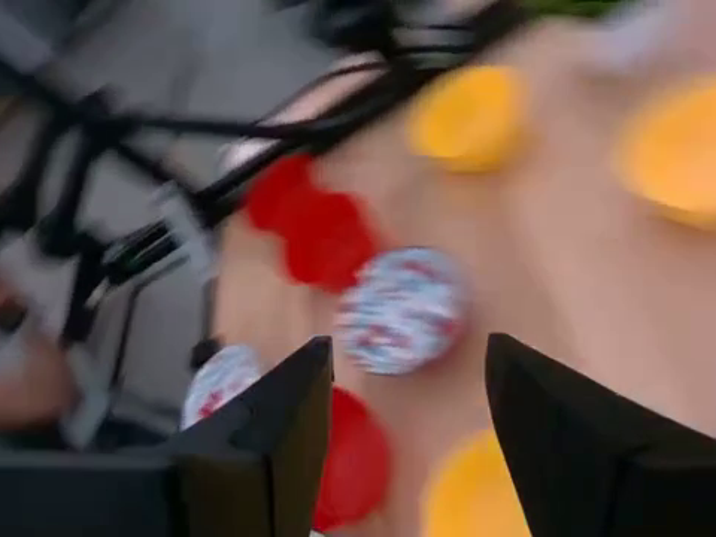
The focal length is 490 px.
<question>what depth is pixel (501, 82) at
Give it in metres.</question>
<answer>0.507 meters</answer>
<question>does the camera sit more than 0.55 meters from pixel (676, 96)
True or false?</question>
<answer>false</answer>
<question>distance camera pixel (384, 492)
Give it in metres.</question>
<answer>0.405 meters</answer>
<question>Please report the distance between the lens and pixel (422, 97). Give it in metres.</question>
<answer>0.633 meters</answer>
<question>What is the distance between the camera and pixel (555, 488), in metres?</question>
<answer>0.075 meters</answer>
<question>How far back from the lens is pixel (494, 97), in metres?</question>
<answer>0.510 meters</answer>
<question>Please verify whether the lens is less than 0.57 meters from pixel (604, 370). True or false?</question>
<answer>true</answer>
